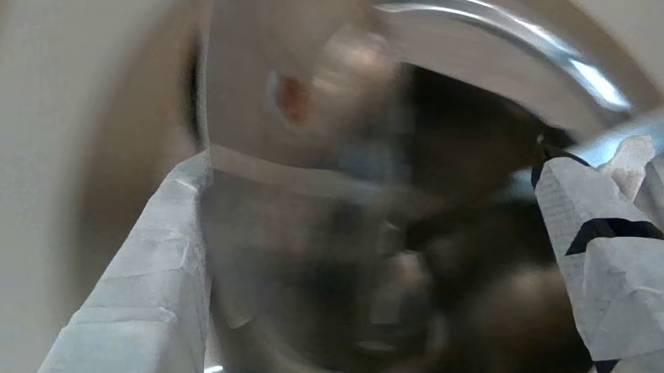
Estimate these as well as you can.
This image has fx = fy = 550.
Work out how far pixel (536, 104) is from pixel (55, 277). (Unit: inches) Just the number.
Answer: 8
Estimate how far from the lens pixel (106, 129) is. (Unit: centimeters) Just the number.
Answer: 19
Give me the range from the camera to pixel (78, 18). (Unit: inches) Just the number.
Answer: 8
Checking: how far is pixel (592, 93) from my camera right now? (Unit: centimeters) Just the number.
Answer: 27
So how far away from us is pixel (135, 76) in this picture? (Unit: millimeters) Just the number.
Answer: 197
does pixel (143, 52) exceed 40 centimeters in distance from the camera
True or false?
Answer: false
